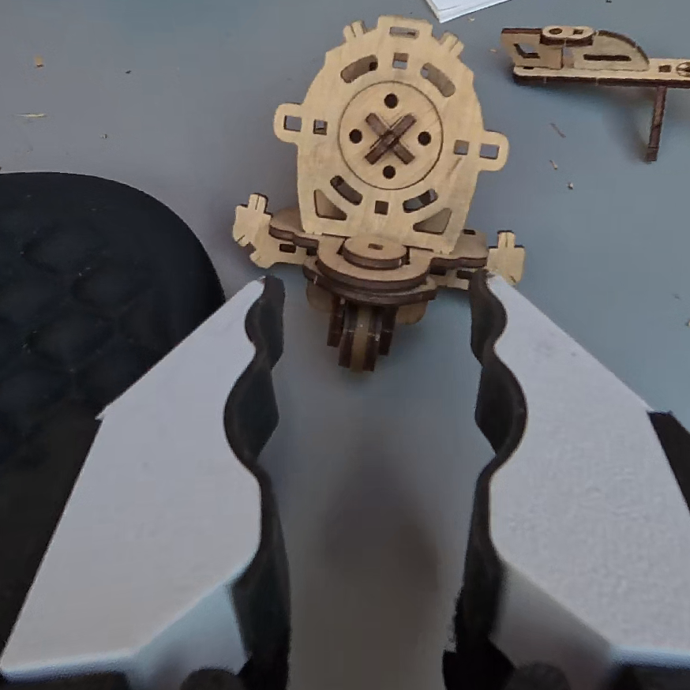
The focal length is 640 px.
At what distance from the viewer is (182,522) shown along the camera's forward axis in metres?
0.079

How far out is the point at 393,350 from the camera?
6.61 inches

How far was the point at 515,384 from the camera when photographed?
0.098 metres

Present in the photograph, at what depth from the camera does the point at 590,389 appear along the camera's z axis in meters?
0.096

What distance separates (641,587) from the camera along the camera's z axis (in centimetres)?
6.7

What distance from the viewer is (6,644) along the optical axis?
0.067m

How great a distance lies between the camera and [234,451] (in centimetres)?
8.9

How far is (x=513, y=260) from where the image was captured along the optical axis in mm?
163

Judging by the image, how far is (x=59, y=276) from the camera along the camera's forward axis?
0.157m
